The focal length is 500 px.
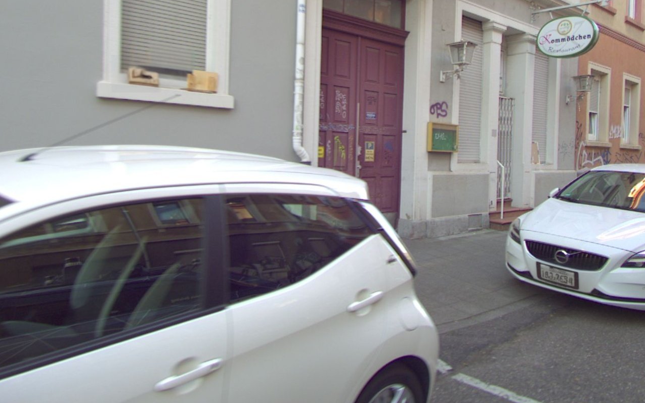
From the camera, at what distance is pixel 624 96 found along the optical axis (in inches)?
521

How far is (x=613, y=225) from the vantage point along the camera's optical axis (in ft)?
16.6

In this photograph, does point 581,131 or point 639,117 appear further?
point 639,117

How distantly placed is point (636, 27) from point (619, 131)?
295 cm

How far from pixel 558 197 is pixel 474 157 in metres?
3.25

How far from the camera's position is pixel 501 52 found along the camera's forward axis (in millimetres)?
9815

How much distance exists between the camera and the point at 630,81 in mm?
14056

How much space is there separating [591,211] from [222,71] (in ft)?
14.2

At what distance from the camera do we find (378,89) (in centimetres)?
772

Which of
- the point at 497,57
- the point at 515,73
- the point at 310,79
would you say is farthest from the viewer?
the point at 515,73

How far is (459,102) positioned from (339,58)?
253 centimetres

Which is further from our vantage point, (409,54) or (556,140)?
(556,140)

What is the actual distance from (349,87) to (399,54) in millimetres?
1271

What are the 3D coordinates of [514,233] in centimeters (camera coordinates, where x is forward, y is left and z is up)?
(581, -219, -34)

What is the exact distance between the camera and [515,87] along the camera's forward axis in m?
10.2

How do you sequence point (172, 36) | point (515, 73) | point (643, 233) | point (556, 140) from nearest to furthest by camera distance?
point (643, 233)
point (172, 36)
point (515, 73)
point (556, 140)

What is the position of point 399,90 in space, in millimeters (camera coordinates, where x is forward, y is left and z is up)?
(8025, -1242, 1730)

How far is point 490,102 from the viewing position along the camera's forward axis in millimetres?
9256

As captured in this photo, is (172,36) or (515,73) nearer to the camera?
(172,36)

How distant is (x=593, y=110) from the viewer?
13031 millimetres

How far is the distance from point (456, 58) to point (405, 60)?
84 cm

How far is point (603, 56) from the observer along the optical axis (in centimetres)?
1223

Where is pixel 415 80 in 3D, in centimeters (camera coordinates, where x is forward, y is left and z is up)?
(788, -147, 186)
